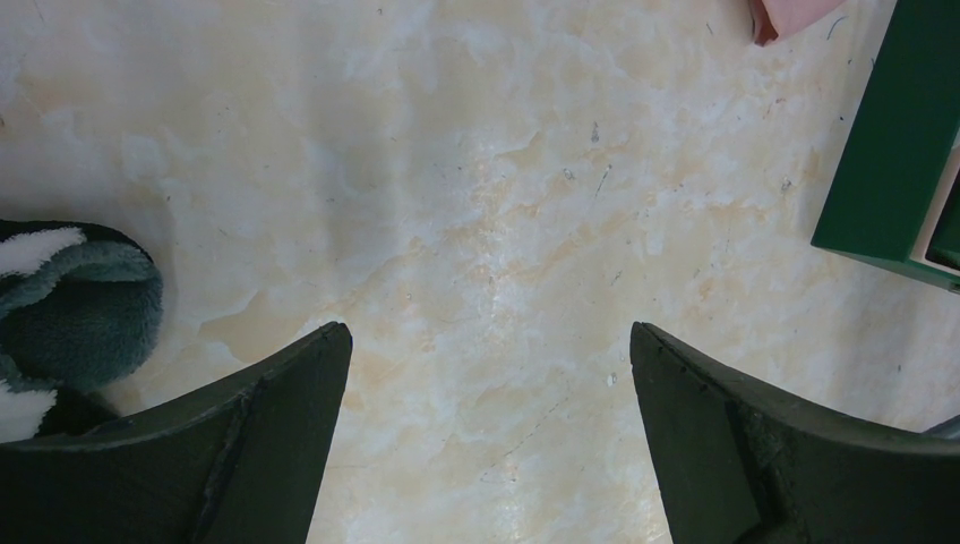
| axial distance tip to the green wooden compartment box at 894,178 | 16 cm |
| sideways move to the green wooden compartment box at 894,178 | right by 25 cm |
